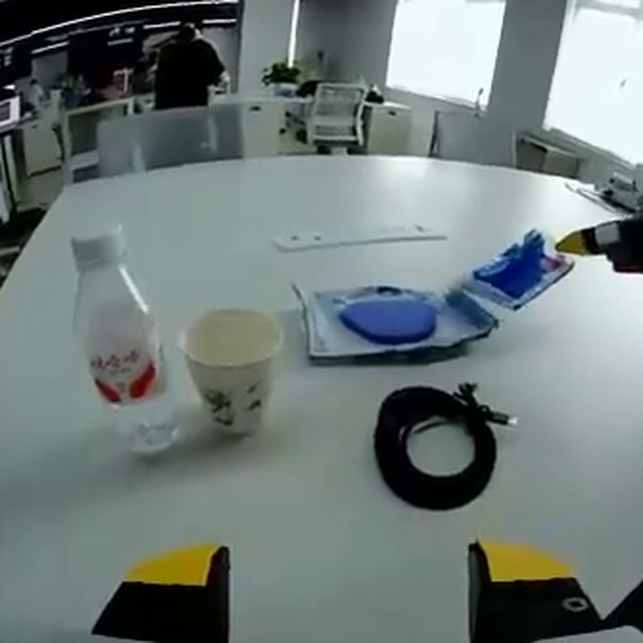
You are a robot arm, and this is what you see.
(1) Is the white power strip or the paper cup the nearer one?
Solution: paper cup
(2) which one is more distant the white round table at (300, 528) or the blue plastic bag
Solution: blue plastic bag
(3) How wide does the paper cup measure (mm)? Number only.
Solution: 61
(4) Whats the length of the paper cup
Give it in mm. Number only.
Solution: 86
